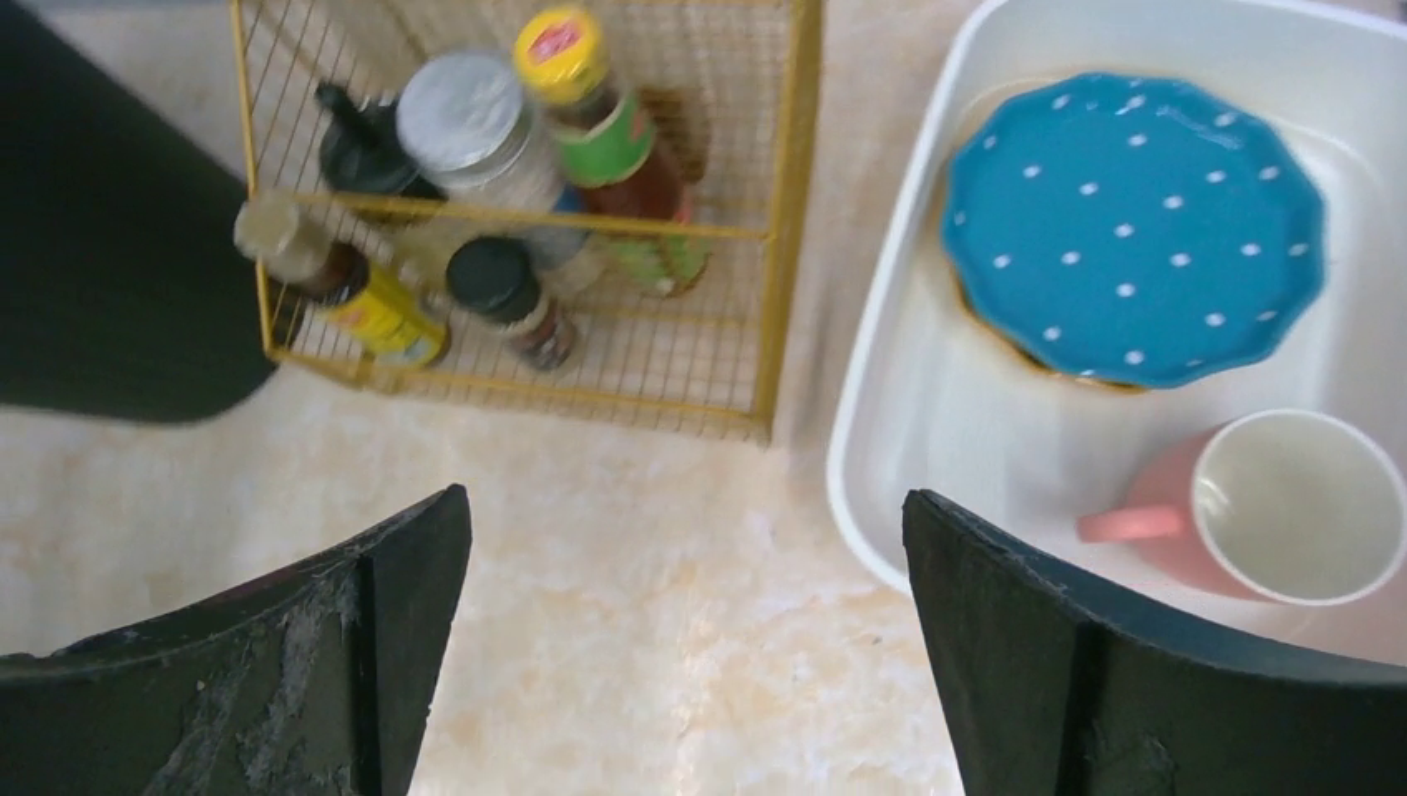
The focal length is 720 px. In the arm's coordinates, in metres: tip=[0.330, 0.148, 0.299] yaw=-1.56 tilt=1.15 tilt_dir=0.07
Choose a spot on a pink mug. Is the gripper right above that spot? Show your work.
Pink mug: at (1278, 506)
Where the gripper would land: (762, 569)
Error right in the picture: about 0.267 m
Error up in the picture: about 0.027 m
Picture right, in the arm's axes = (cos(yaw), sin(yaw)) = (cos(-1.56), sin(-1.56)) = (0.011, -1.000)
Picture up, in the arm's axes = (-sin(yaw), cos(yaw)) = (1.000, 0.011)
Move = error right * picture right + error up * picture up = 0.267 * (0.011, -1.000) + 0.027 * (1.000, 0.011) = (0.030, -0.267) m
New position = tip + move = (0.330, 0.148) + (0.030, -0.267) = (0.360, -0.119) m
Length of the move = sqrt(0.030^2 + (-0.267)^2) = 0.269 m
Lined up (within 0.02 m)? 0.269 >= 0.02, so no
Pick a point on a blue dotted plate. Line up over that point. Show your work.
Blue dotted plate: at (1132, 224)
Where the gripper would land: (762, 569)
Error right in the picture: about 0.218 m
Error up in the picture: about 0.188 m
Picture right, in the arm's axes = (cos(yaw), sin(yaw)) = (cos(-1.56), sin(-1.56)) = (0.011, -1.000)
Picture up, in the arm's axes = (-sin(yaw), cos(yaw)) = (1.000, 0.011)
Move = error right * picture right + error up * picture up = 0.218 * (0.011, -1.000) + 0.188 * (1.000, 0.011) = (0.190, -0.216) m
New position = tip + move = (0.330, 0.148) + (0.190, -0.216) = (0.520, -0.068) m
Length of the move = sqrt(0.190^2 + (-0.216)^2) = 0.288 m
Lined up before the move (within 0.02 m)? 0.288 >= 0.02, so no
